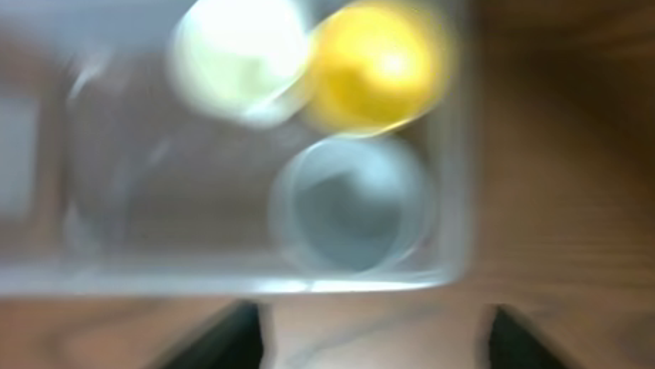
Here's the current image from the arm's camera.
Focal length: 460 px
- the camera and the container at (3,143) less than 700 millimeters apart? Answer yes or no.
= yes
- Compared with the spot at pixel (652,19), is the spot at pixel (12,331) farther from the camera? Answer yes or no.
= yes
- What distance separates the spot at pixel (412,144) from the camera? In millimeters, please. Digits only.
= 334
